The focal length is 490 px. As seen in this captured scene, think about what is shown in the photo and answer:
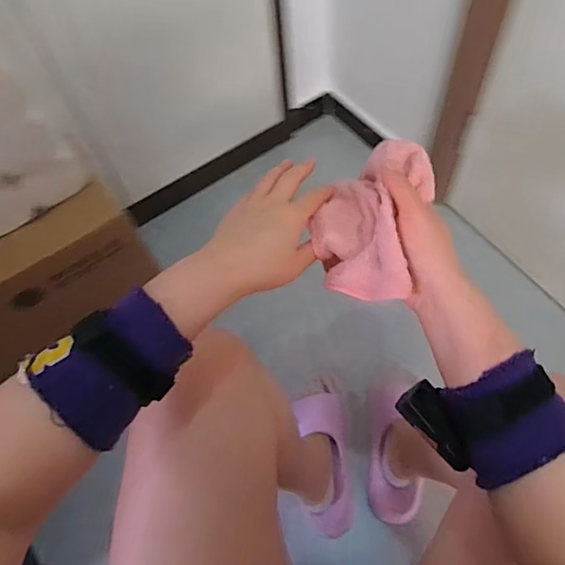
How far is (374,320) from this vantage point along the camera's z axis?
1.024 metres

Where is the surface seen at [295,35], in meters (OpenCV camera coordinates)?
(0.028, -0.544, 1.019)

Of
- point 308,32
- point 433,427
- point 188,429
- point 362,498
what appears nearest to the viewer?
point 433,427

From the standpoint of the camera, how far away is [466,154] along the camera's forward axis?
38.30 inches

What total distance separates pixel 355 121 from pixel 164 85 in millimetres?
536

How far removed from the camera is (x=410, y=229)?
0.387 m

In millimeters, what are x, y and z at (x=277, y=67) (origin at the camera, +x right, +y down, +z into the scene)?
(-12, -492, 1071)

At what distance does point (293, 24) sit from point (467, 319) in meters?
0.866

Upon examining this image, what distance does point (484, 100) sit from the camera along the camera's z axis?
2.880 feet

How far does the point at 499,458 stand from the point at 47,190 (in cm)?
72.4

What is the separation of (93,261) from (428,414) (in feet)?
2.075

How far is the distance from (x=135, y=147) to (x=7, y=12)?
45.9 centimetres

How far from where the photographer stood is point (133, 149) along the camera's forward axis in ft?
3.404

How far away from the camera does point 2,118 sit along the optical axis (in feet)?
2.160

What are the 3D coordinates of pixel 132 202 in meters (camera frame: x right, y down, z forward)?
(-0.340, -0.186, 1.124)

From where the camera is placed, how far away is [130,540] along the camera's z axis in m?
0.504

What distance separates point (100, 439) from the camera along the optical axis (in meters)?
0.364

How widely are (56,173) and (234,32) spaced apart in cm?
47.0

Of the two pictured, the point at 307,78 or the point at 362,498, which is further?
the point at 307,78

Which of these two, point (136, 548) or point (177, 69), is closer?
point (136, 548)

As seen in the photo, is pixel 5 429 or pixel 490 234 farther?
pixel 490 234

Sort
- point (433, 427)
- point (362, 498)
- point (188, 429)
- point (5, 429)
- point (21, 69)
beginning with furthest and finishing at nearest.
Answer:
1. point (362, 498)
2. point (21, 69)
3. point (188, 429)
4. point (433, 427)
5. point (5, 429)

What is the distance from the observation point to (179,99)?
102.4cm
